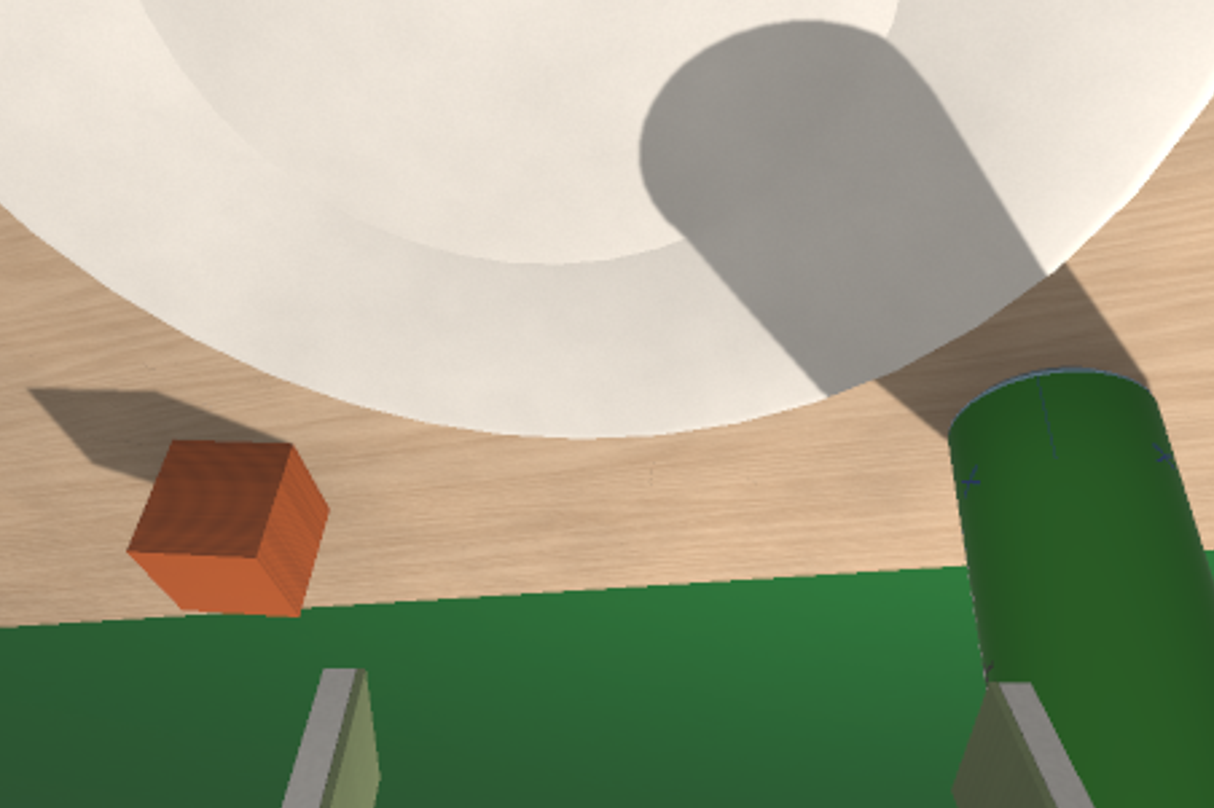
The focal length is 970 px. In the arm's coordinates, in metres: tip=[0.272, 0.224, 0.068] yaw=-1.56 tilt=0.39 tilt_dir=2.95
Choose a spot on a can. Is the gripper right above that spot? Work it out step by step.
Can: pixel (1115, 629)
Where the gripper would land: (697, 82)
Offset right in the picture ≈ 0.099 m
Offset up in the picture ≈ -0.078 m
Picture right, in the arm's axes = (cos(yaw), sin(yaw)) = (cos(-1.56), sin(-1.56)) = (0.011, -1.000)
Picture up, in the arm's axes = (-sin(yaw), cos(yaw)) = (1.000, 0.011)
Move = offset right × picture right + offset up × picture up = 0.099 × (0.011, -1.000) + (-0.078) × (1.000, 0.011) = (-0.077, -0.100) m
New position = tip + move = (0.272, 0.224) + (-0.077, -0.100) = (0.195, 0.124) m
Length of the move = √((-0.077)² + (-0.100)²) = 0.126 m
Lined up (within 0.02 m)? 0.126 ≥ 0.02, so no
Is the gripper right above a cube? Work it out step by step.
Cube: pixel (232, 527)
Where the gripper would land: (697, 82)
Offset right in the picture ≈ -0.128 m
Offset up in the picture ≈ -0.153 m
Picture right, in the arm's axes = (cos(yaw), sin(yaw)) = (cos(-1.56), sin(-1.56)) = (0.011, -1.000)
Picture up, in the arm's axes = (-sin(yaw), cos(yaw)) = (1.000, 0.011)
Move = offset right × picture right + offset up × picture up = -0.128 × (0.011, -1.000) + (-0.153) × (1.000, 0.011) = (-0.154, 0.126) m
New position = tip + move = (0.272, 0.224) + (-0.154, 0.126) = (0.118, 0.350) m
Length of the move = √((-0.154)² + 0.126²) = 0.199 m
Lined up (within 0.02 m)? 0.199 ≥ 0.02, so no
